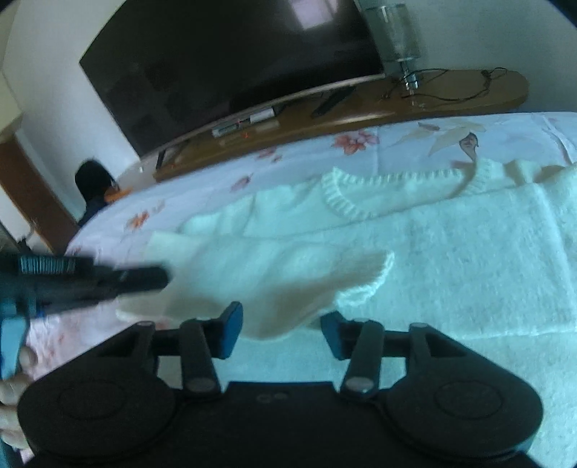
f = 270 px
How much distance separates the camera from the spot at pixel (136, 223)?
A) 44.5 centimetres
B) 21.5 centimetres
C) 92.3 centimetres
A
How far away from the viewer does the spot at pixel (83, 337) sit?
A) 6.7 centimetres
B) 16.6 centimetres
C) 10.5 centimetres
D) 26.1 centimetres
D
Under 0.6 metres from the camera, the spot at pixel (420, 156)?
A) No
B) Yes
B
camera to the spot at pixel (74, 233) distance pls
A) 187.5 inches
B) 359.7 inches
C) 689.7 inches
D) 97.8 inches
D
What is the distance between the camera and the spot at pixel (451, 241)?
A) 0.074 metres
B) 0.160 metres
B
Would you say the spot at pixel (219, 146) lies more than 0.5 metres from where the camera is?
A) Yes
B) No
A
